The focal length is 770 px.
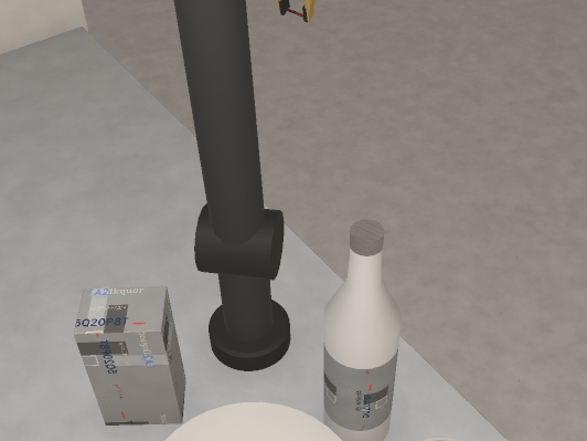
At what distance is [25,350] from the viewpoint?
0.975m

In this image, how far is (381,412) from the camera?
0.822 m

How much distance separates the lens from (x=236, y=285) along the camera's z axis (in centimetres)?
86.8

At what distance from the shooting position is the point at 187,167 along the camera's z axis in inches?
49.33

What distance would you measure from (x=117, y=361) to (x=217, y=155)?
25.3cm

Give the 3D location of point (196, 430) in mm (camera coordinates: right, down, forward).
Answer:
(-110, 239, 860)

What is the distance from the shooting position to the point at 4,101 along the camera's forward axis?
1.422 m

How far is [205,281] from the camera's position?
106.1cm

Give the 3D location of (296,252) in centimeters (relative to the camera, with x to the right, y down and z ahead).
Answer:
(0.4, 4.6, 109.8)

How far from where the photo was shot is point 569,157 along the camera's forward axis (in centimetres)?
259.9

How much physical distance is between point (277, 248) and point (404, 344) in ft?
0.755

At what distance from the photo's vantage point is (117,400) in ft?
2.802
